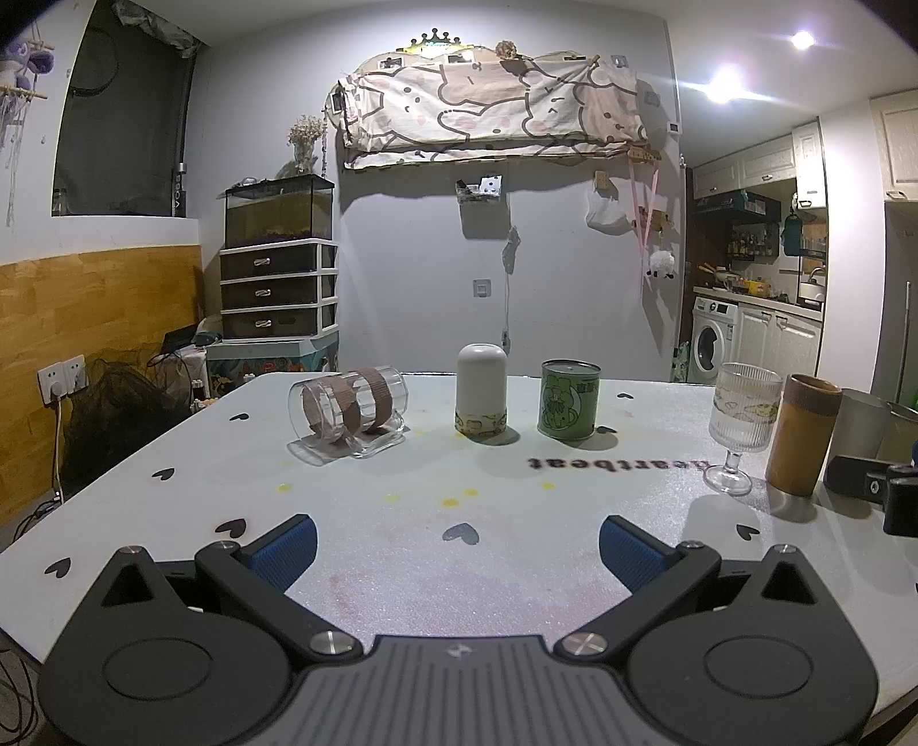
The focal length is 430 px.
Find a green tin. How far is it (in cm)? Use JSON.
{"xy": [570, 398], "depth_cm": 48.3}
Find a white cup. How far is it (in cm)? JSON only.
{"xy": [482, 396], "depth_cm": 50.3}
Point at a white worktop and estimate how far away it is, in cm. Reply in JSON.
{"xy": [402, 551], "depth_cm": 30.4}
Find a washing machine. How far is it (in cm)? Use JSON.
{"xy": [714, 338], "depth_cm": 267.6}
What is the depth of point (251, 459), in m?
0.439
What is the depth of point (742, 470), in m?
0.405
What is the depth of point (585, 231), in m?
1.198
